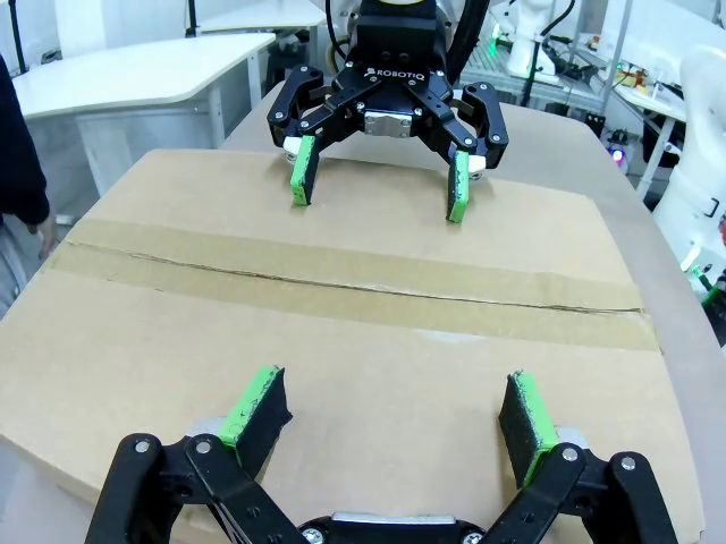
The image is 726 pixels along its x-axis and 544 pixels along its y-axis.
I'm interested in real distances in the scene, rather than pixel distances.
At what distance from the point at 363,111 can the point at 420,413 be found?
195 millimetres

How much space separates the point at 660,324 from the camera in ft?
1.056

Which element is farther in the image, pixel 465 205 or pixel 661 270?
pixel 661 270

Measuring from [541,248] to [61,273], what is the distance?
0.902ft

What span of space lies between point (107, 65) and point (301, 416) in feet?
4.347

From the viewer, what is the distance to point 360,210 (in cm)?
23.8

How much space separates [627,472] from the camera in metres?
0.078

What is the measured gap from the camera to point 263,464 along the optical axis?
12.5 cm

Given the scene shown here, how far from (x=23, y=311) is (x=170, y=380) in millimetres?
107

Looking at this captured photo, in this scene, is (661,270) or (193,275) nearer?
(193,275)

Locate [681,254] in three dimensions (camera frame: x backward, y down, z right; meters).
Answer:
(-0.522, -0.038, 0.511)

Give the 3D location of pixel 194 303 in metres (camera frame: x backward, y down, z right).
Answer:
(-0.180, 0.011, -0.078)

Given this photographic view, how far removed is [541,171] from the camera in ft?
1.660

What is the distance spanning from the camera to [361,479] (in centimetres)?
12.4

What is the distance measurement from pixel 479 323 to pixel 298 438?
0.095 meters

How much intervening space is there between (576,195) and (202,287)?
10.08 inches

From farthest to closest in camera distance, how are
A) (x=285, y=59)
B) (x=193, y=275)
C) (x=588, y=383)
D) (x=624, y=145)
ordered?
1. (x=285, y=59)
2. (x=624, y=145)
3. (x=193, y=275)
4. (x=588, y=383)

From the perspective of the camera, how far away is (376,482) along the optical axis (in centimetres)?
12.4

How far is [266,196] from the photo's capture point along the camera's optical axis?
24.6 cm

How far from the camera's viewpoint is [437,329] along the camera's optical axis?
0.178m

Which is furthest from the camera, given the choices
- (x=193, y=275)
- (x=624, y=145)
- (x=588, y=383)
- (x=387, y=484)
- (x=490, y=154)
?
(x=624, y=145)

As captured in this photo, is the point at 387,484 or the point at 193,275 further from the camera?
the point at 193,275

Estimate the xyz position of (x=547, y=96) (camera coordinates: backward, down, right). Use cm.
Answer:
(-135.0, -68.8, 69.8)
